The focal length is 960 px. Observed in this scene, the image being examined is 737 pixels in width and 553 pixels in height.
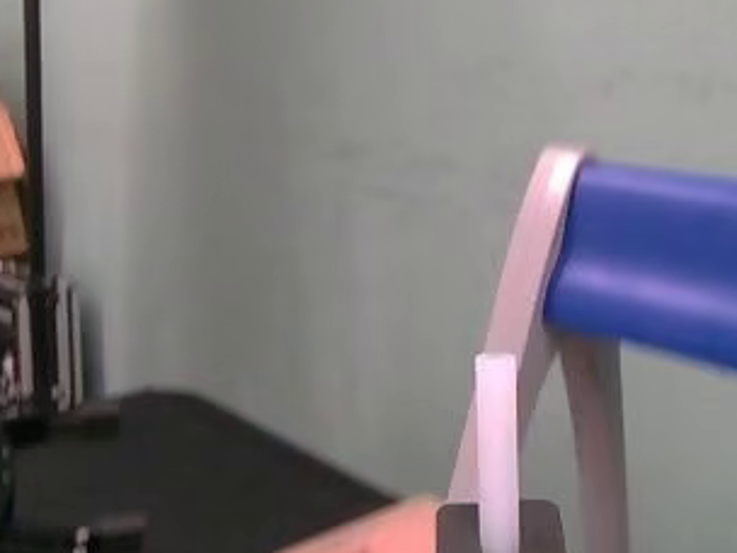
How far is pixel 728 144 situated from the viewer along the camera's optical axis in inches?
29.27

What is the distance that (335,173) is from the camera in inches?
45.35

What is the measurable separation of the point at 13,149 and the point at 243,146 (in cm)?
67.3

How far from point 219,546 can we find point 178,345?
0.92 metres

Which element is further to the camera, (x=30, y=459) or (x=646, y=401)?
(x=646, y=401)

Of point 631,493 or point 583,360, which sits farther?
point 631,493

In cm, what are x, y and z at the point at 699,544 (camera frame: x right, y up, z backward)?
(28.8, -23.2, -83.0)

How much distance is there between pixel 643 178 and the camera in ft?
1.22

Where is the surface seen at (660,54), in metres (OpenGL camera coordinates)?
(0.246, 0.187, -0.778)

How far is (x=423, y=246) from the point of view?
3.440ft

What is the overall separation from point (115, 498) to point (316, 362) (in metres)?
0.56

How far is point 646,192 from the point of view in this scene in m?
0.37

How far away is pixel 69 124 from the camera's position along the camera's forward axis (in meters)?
1.74

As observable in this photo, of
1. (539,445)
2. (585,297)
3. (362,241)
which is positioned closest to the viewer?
(585,297)

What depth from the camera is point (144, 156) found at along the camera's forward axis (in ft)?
5.03

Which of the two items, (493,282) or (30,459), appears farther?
(493,282)

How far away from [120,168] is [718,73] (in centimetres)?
110.4

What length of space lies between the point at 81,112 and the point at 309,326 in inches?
27.98

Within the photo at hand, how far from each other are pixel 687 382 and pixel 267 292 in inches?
25.42

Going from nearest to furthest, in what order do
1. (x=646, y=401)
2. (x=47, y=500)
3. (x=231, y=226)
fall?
(x=47, y=500) → (x=646, y=401) → (x=231, y=226)

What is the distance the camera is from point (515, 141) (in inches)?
36.29

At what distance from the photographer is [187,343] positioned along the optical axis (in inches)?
59.13

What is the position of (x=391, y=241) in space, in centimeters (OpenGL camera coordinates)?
(2.7, 4.1, -108.9)
